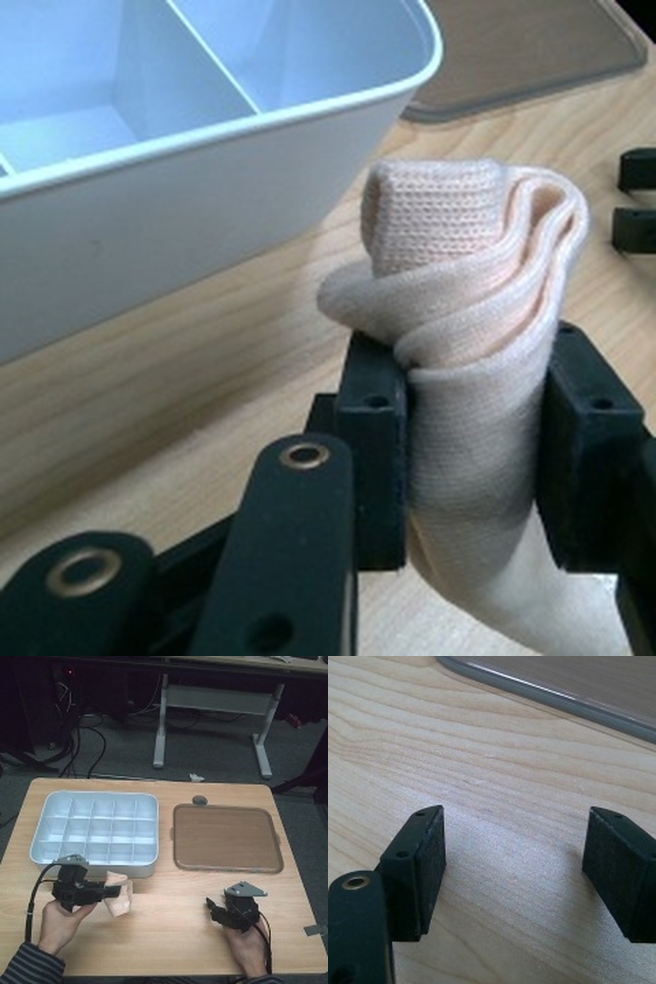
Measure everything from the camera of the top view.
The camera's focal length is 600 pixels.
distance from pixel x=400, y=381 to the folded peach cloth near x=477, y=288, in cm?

1.7 centimetres

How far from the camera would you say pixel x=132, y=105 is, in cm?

19.8 centimetres

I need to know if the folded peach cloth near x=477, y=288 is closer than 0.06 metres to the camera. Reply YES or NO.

NO

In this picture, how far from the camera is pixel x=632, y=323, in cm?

27.2 centimetres

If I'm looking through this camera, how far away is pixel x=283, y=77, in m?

0.222 metres

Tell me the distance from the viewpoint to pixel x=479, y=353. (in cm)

8.1 centimetres

